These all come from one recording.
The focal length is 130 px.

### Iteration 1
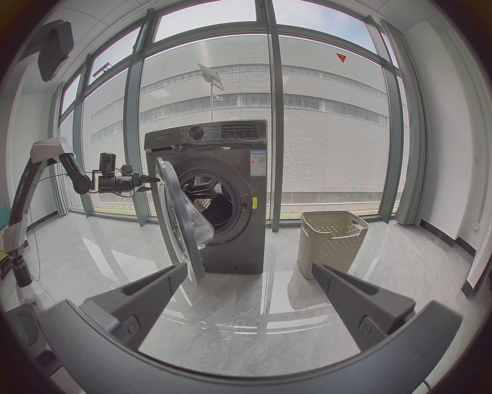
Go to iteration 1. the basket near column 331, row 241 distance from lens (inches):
22.6

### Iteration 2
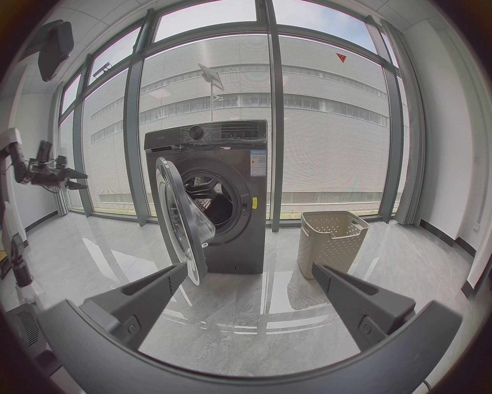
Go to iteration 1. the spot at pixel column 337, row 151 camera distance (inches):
42.7
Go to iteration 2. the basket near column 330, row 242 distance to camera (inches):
22.7

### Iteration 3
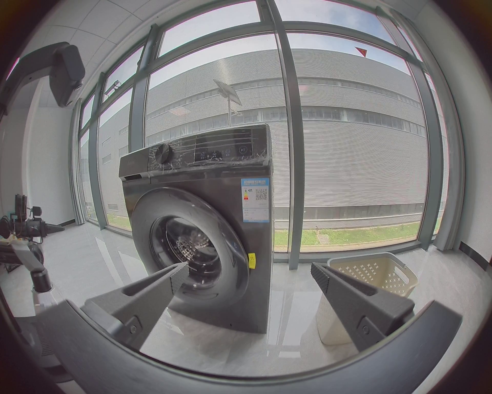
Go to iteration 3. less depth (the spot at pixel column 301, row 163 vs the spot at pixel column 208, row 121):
spot at pixel column 301, row 163
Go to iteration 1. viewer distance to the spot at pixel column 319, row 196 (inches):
49.2
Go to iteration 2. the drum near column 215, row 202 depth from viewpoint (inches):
25.8
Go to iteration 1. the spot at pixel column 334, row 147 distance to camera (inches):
42.4
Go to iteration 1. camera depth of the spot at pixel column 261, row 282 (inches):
27.3
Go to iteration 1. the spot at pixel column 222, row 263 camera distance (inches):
28.3
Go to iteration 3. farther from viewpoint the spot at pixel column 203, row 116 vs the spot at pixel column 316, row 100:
spot at pixel column 203, row 116
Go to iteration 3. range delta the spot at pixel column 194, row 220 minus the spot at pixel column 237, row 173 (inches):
2.4
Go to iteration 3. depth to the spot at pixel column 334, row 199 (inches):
33.4
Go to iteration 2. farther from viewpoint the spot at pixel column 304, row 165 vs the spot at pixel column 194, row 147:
spot at pixel column 304, row 165
